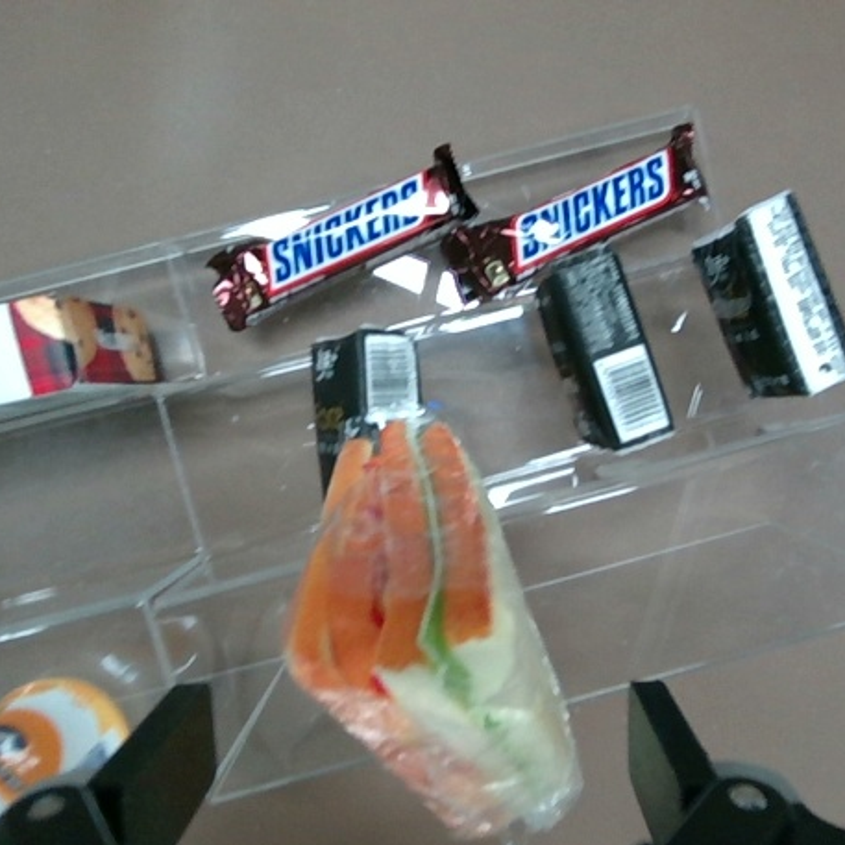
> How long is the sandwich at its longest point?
About 135 mm.
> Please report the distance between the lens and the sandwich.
I'd say 160 mm.
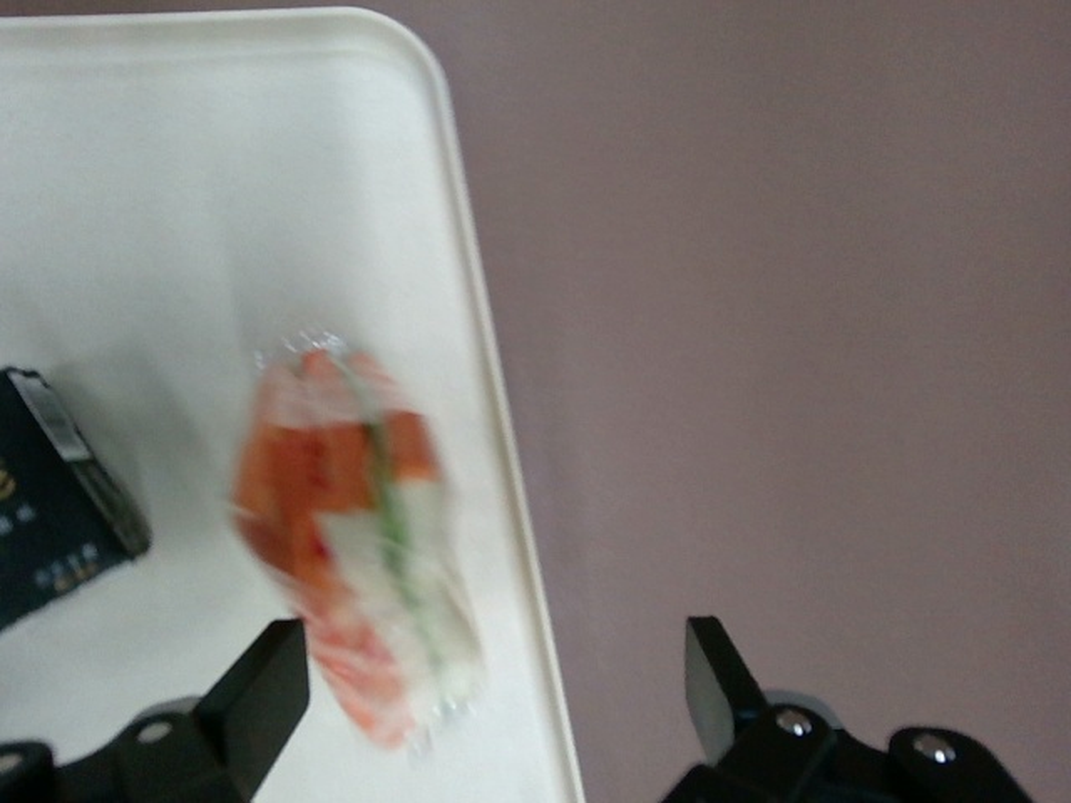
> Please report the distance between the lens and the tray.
I'd say 238 mm.
